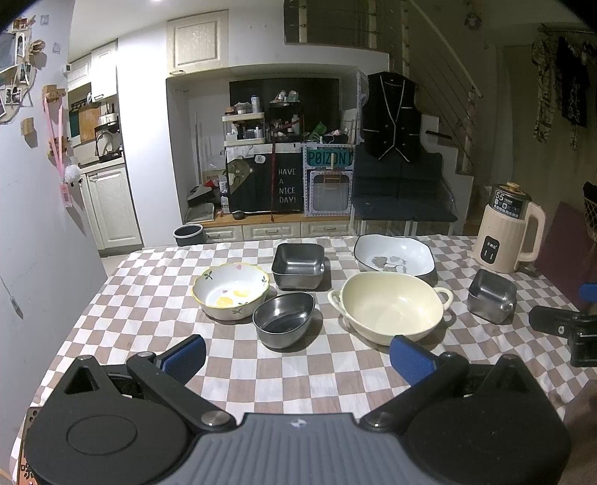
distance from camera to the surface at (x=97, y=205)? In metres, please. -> 2.043 m
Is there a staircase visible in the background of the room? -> Yes, there is.
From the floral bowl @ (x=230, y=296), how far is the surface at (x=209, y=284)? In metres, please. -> 0.053 m
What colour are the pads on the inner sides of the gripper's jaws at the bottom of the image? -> The pads are blue.
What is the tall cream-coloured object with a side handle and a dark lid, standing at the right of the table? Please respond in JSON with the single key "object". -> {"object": "electric kettle"}
